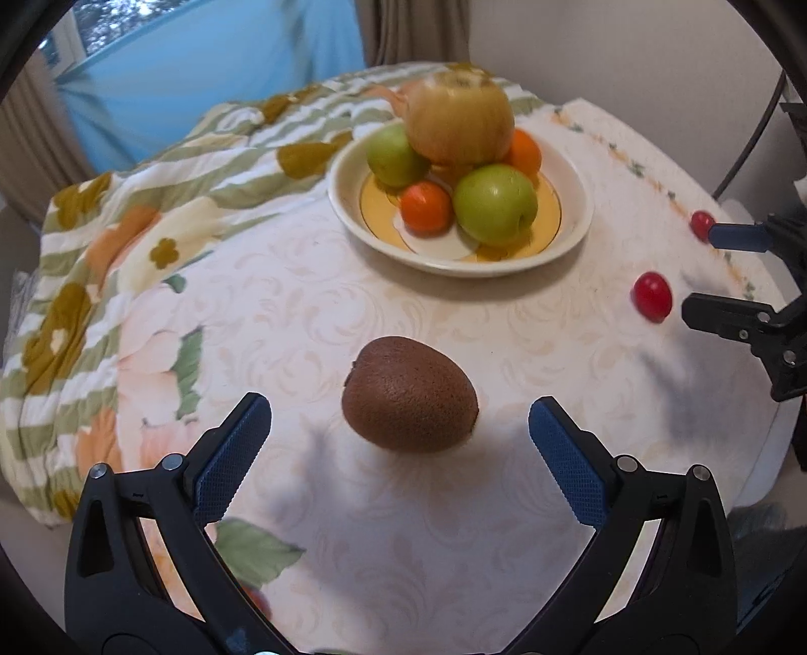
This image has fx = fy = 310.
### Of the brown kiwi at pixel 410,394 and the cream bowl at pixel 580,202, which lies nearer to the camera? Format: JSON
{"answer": "brown kiwi"}

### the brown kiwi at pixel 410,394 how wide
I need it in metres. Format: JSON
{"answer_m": 0.063}

